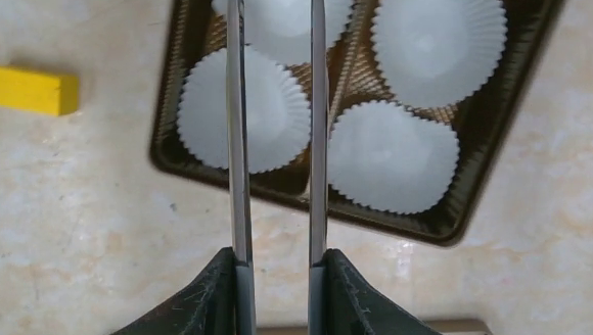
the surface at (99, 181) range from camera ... 0.325 metres
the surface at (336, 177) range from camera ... 0.292 metres
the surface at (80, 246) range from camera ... 0.338 metres
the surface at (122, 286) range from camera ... 0.346 metres
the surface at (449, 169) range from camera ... 0.292 metres
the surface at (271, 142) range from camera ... 0.289 metres
